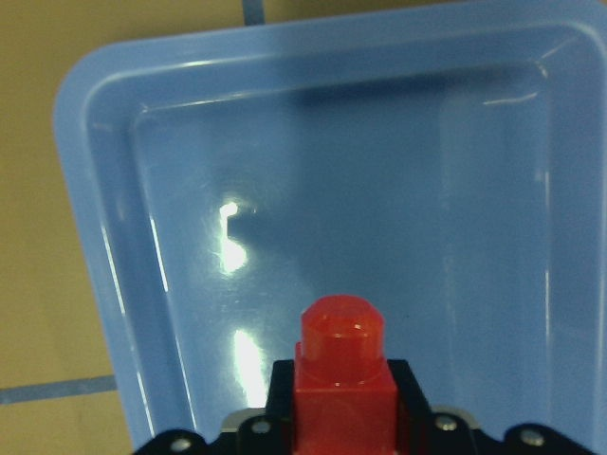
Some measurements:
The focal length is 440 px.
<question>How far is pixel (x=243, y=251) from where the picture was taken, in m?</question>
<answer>~0.239 metres</answer>
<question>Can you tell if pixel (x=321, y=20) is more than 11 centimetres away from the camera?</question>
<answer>yes</answer>
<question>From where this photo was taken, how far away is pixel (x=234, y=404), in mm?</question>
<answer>~258 millimetres</answer>
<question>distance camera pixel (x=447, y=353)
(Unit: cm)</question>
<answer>~26.0 centimetres</answer>
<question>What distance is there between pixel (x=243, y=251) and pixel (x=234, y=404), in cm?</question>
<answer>~9.3 centimetres</answer>
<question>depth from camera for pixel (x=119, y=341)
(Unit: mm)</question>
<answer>~219 millimetres</answer>
